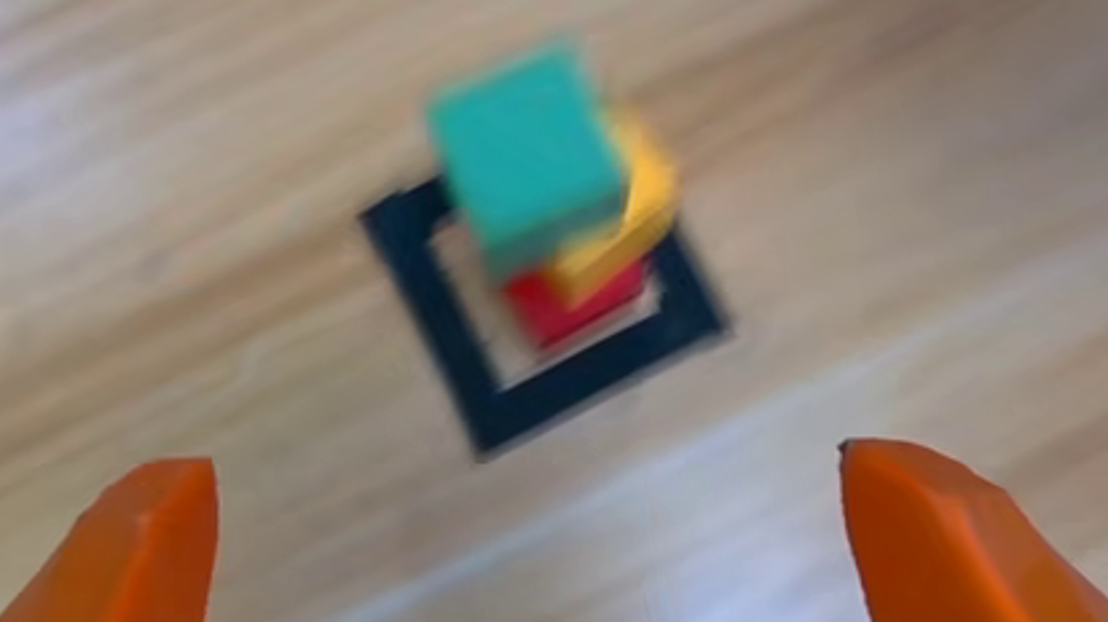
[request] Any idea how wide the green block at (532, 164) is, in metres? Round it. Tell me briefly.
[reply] 0.04 metres or so.
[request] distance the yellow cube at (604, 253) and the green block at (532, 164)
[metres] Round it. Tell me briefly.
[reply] About 0.05 metres.
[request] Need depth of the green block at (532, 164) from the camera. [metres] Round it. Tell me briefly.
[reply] Estimated at 0.26 metres.
